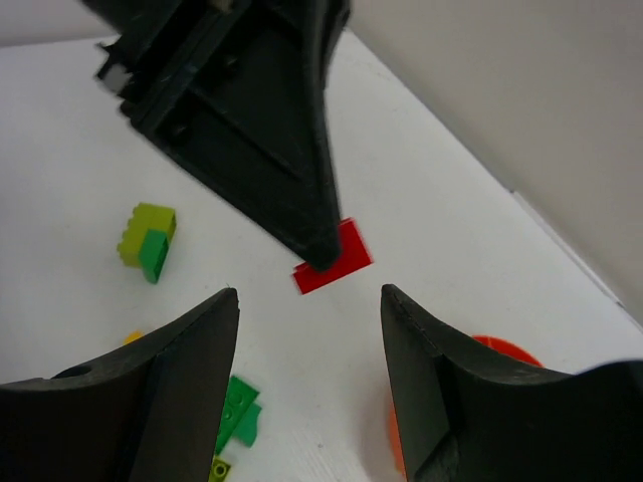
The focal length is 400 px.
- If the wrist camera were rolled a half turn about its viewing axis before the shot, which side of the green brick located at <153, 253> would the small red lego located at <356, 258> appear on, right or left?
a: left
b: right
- a: left
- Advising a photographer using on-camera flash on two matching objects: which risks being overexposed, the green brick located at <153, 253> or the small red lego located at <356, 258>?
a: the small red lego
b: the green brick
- a: the small red lego
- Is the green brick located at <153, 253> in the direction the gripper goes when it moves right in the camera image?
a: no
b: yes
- a: no
